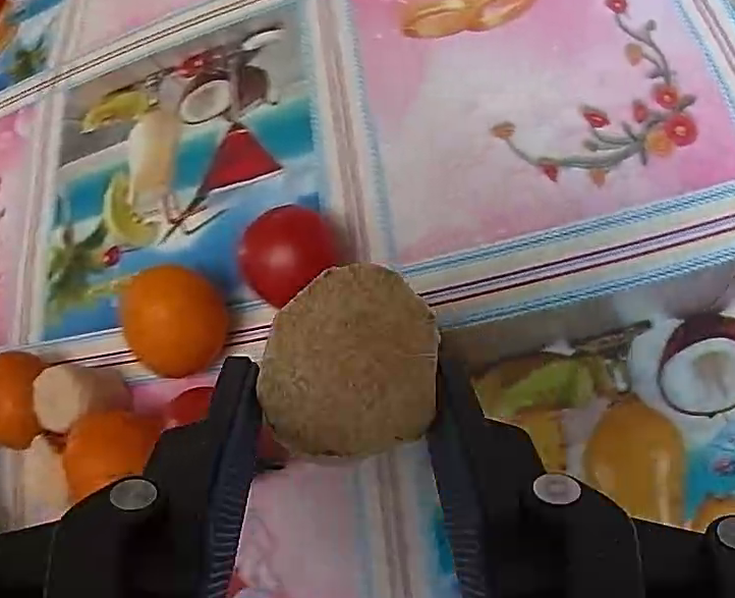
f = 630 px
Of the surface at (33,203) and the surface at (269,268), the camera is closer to the surface at (269,268).
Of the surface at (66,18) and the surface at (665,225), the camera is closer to the surface at (665,225).
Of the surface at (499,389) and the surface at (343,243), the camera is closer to the surface at (499,389).
